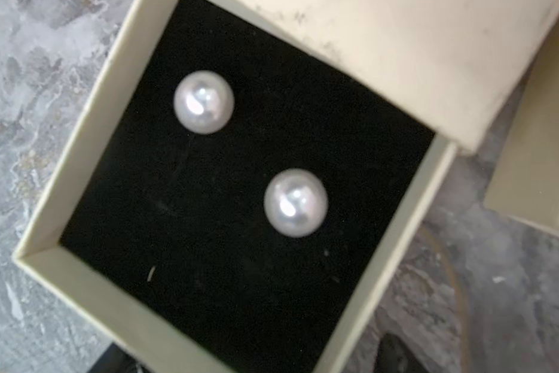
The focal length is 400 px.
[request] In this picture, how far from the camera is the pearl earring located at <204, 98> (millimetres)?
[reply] The range from the camera to the pearl earring located at <204, 98> is 97 mm.
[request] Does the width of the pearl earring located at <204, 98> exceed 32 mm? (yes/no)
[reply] No
